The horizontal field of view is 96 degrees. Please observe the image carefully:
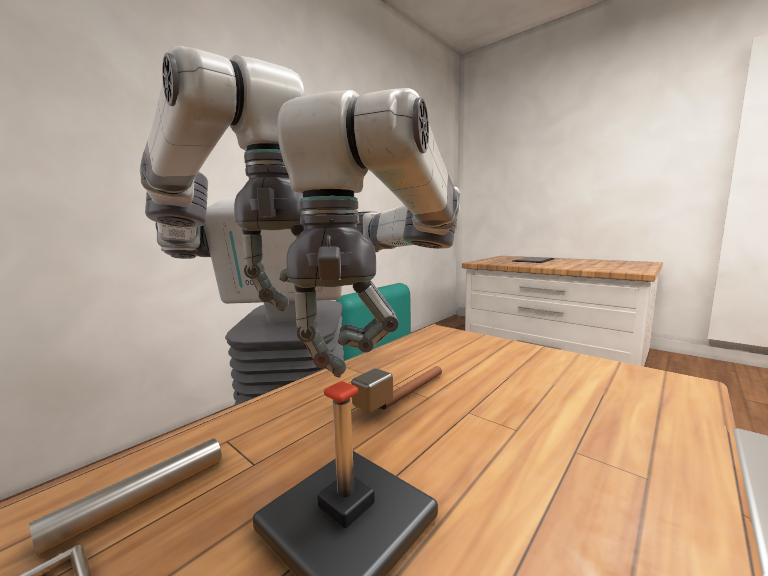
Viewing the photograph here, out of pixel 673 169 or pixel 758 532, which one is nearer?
pixel 758 532

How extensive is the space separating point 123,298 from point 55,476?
2.832 ft

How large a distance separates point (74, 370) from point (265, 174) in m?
1.87

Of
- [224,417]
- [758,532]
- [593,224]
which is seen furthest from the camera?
[593,224]

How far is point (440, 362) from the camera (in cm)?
88.5

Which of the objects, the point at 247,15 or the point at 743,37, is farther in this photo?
the point at 743,37

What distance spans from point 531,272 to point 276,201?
104.80 inches

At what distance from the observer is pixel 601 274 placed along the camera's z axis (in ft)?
7.89

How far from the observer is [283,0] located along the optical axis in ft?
7.21

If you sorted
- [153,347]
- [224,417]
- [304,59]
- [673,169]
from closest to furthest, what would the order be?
[224,417] < [153,347] < [304,59] < [673,169]

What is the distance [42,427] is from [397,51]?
3523 mm

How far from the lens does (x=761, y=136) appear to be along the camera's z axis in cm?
237.7

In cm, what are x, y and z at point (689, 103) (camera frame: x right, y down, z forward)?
(236.6, -142.9, 265.8)

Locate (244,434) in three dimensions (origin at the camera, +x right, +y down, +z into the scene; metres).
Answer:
(-0.242, 0.254, 0.595)

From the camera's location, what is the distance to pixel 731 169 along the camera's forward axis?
2.56 metres

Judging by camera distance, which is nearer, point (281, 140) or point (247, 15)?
point (281, 140)

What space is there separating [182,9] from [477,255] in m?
3.27

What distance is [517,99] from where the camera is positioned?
11.382 feet

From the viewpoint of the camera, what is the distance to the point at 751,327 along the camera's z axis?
2548 millimetres

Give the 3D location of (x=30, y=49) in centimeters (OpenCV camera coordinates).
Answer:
(-144.7, -97.7, 140.5)

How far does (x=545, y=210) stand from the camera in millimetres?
3452

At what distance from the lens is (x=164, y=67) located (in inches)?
13.52

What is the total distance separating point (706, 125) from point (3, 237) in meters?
4.32
